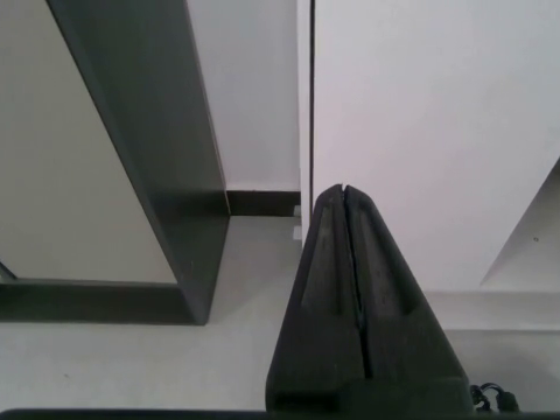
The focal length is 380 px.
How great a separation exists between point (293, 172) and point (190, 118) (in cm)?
24.0

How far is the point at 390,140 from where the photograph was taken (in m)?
0.33

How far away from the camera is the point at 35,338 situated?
66.5 centimetres

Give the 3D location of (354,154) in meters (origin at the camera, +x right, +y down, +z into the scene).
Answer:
(0.069, -0.051, 0.350)

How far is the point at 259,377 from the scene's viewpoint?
596 millimetres

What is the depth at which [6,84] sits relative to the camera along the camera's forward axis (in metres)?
0.33

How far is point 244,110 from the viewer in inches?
24.35

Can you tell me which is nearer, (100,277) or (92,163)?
(92,163)

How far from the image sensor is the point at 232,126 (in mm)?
645

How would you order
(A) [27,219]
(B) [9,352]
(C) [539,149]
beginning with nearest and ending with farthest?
(C) [539,149] < (A) [27,219] < (B) [9,352]

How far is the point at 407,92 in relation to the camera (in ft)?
0.98

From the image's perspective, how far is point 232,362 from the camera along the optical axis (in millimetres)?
614

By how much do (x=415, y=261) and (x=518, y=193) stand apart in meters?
0.15

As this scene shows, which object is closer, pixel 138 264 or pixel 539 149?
pixel 539 149

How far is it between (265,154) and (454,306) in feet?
1.39

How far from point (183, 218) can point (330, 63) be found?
330 millimetres

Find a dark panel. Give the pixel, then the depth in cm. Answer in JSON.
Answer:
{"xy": [140, 152], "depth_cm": 40.8}

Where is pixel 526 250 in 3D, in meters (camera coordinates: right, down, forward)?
(0.389, 0.063, 0.569)
